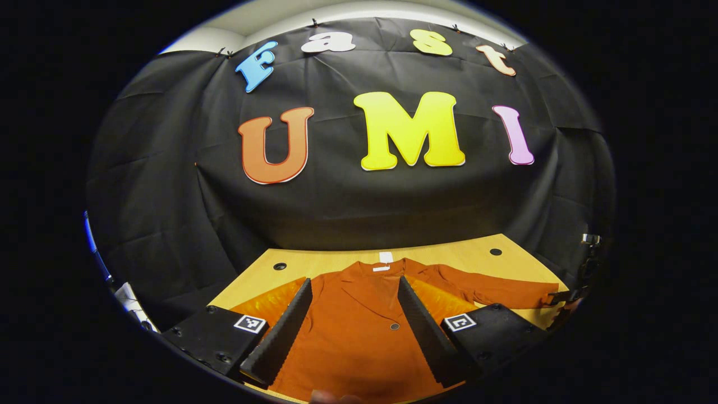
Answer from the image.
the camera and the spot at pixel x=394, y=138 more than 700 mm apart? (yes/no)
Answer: no
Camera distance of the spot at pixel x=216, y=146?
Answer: about 561 mm
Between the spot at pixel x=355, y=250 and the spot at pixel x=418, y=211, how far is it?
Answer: about 302 mm
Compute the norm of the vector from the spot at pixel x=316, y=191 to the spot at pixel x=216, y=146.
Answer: about 539 mm
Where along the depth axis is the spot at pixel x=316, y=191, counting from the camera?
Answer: about 587 mm
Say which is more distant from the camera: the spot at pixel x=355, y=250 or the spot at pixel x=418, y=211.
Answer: the spot at pixel x=355, y=250
